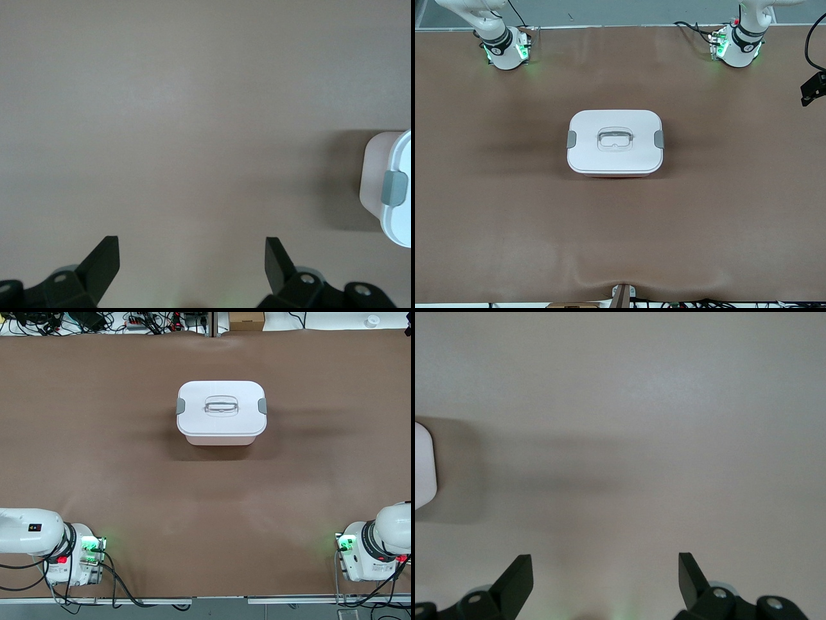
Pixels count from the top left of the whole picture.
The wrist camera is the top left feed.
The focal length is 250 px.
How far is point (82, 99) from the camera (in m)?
0.620
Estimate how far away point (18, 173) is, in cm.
66.2
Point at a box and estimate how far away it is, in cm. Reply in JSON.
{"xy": [396, 193], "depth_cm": 45.3}
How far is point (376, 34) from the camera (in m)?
0.558
